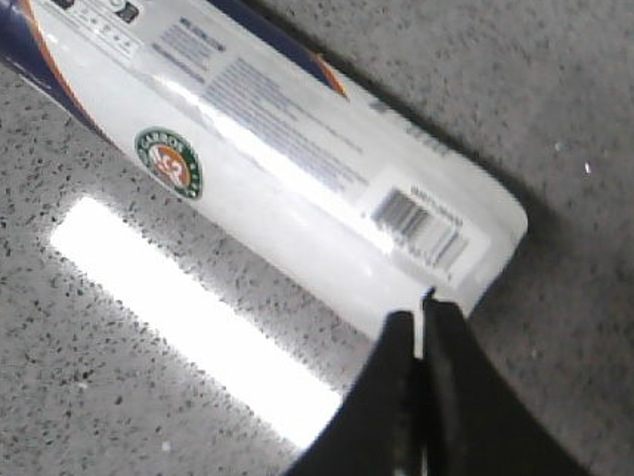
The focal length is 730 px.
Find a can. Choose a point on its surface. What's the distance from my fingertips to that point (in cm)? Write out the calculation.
Where the fingertips would meet: at (429, 363), depth ≈ 11.7 cm
Can: at (361, 206), depth ≈ 24.1 cm
Forward = object depth - fingertip depth = 24.1 - 11.7 = 12.4 cm
Right of the fingertips ≈ -1.9 cm
Down from the fingertips ≈ -1.8 cm
Total distance = √(forward² + right² + down²) = √(12.4² + (-1.9)² + (-1.8)²) = 12.7 cm
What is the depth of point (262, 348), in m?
0.303
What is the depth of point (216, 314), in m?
0.305
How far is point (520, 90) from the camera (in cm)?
32.1
